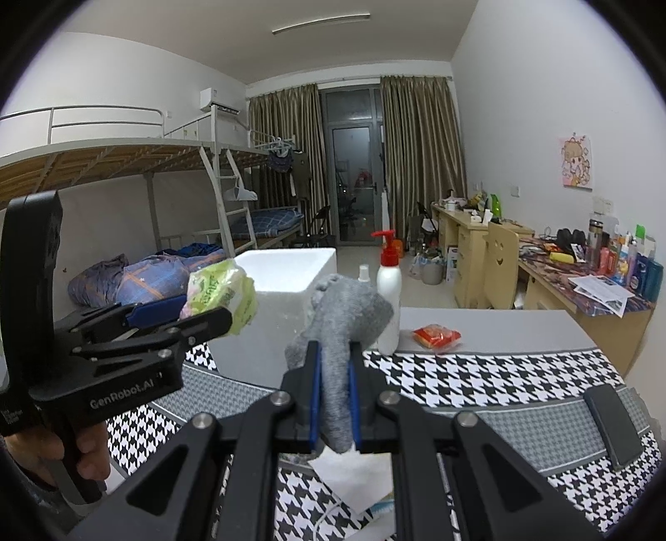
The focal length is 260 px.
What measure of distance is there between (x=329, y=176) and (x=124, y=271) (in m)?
3.268

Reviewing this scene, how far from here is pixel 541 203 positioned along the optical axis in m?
1.295

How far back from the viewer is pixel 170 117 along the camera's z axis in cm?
201.9

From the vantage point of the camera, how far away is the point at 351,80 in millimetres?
3013

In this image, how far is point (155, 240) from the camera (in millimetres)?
2164

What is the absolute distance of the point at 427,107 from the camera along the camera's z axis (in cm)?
288.3

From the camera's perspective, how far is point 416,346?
1.370ft

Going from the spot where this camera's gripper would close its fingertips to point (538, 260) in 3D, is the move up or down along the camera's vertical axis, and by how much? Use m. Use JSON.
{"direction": "up", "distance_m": 0.131}

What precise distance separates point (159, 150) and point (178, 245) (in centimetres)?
126.9

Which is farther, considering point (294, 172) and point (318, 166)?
point (318, 166)

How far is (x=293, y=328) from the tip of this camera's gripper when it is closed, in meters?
0.170

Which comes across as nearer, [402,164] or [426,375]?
[426,375]

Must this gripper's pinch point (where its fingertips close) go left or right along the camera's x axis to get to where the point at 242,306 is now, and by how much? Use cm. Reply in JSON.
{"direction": "left", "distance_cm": 6.6}

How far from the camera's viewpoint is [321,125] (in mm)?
3346

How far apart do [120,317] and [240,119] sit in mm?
4360

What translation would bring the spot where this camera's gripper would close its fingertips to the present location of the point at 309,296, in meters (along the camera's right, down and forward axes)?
(-0.028, -0.021, 0.160)

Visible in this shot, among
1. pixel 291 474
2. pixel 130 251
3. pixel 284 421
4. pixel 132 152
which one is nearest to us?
pixel 284 421

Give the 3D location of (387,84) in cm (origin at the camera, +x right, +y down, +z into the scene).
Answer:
(79.7, -294.0, 287.2)

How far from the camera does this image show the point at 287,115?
334.3 cm

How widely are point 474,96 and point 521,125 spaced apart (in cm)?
128.0

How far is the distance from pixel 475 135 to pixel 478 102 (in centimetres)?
45.0

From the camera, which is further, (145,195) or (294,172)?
(294,172)

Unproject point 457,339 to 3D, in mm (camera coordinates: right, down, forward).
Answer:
(225, 102, 419)

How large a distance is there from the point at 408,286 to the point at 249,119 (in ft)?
12.042

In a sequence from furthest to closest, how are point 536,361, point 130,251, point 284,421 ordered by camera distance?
point 130,251 → point 536,361 → point 284,421

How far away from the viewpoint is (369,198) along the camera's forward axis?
3795mm

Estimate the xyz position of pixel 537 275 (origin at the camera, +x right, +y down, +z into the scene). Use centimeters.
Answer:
(72.1, -2.8, 69.3)
